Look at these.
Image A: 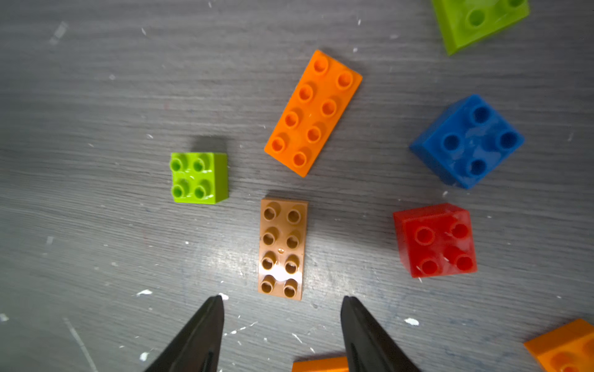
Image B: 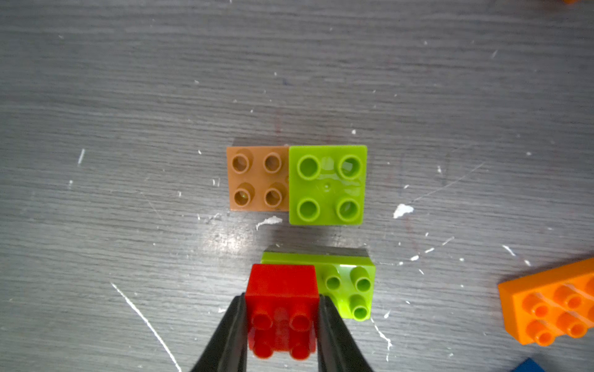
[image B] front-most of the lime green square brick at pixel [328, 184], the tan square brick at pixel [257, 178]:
lime green square brick
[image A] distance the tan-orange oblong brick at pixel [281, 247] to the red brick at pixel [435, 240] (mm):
88
